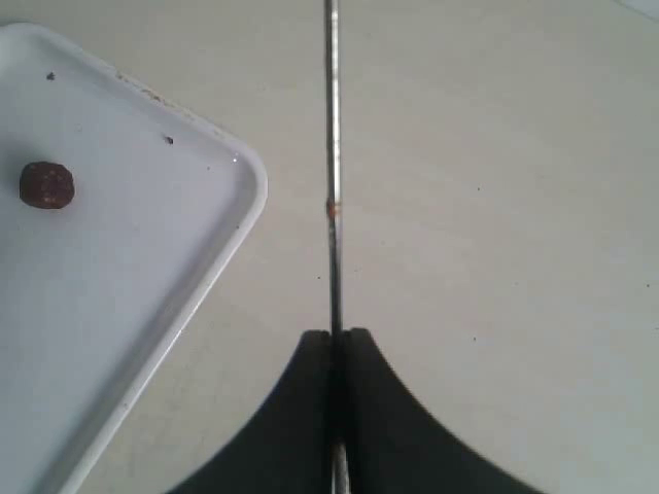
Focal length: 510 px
Operator: Camera-to-spot at column 636, row 144 range? Use a full sentence.
Robot: The camera sees the spot at column 636, row 144 at a depth of 30.4 centimeters.
Operator: Checking: how far is the spot at column 548, row 150 from my camera right now? Use a full sentence.
Robot: Seen from the camera, the spot at column 548, row 150 lies at a depth of 30.1 centimeters.
Operator: Farther one, the spot at column 263, row 472 or the spot at column 124, row 108? Use a full sentence.
Robot: Comparing the spot at column 263, row 472 with the spot at column 124, row 108, the object at greater depth is the spot at column 124, row 108.
Operator: what is distance of the spot at column 399, row 323 to the camera
Use a full sentence.
Robot: Along the camera's viewing axis, the spot at column 399, row 323 is 27.1 centimeters out.
Operator: i need the depth for the spot at column 99, row 28
Use a full sentence.
Robot: The camera's distance to the spot at column 99, row 28 comes out to 31.0 centimeters.
Operator: what is distance between the spot at column 263, row 472 and the spot at column 636, row 144
Use a full sentence.
Robot: The distance of the spot at column 263, row 472 from the spot at column 636, row 144 is about 31.6 centimeters.
